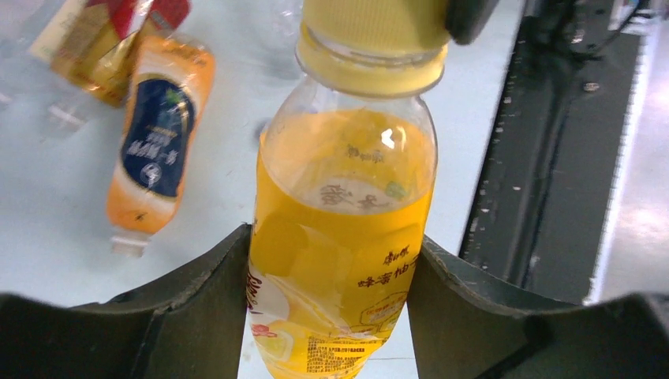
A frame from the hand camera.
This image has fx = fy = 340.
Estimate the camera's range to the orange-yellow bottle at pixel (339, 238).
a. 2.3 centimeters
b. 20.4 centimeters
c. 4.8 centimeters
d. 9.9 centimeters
d. 9.9 centimeters
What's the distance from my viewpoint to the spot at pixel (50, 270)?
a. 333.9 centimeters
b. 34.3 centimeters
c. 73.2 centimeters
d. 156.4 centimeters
b. 34.3 centimeters
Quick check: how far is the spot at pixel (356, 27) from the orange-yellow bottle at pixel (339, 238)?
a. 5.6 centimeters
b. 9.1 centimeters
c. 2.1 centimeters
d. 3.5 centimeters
a. 5.6 centimeters
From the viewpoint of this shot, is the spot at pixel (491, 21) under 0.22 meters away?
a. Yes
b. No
b. No
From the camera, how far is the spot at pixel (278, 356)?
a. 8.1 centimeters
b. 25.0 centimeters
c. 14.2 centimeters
c. 14.2 centimeters
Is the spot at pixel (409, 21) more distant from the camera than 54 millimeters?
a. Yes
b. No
a. Yes
